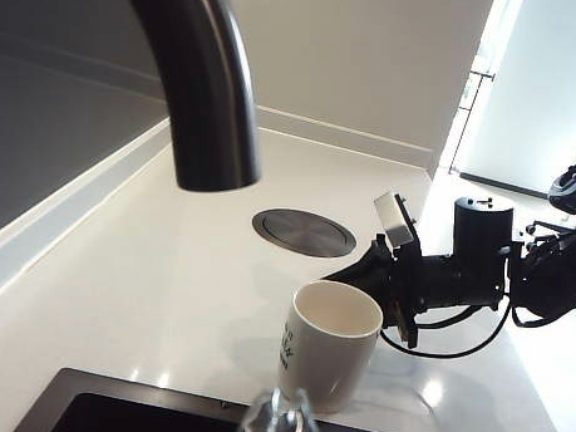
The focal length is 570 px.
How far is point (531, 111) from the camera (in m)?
4.31
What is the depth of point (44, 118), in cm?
61.7
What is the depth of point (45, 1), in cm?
56.2
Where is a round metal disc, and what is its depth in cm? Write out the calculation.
Pixel: (303, 232)
Endpoints: (255, 216), (351, 248)
Span in pixels = √((351 − 255)² + (248 − 216)²) = 101 px
Actual span ≈ 16.2 cm
Depth = focal length × actual span / span in pixels = 570 × 16.2 / 101 = 91.4 cm
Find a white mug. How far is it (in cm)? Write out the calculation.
Pixel: (336, 367)
Endpoints: (284, 331), (368, 360)
Span in pixels = √((368 − 284)² + (360 − 331)²) = 89 px
Actual span ≈ 8.2 cm
Depth = focal length × actual span / span in pixels = 570 × 8.2 / 89 = 52.5 cm
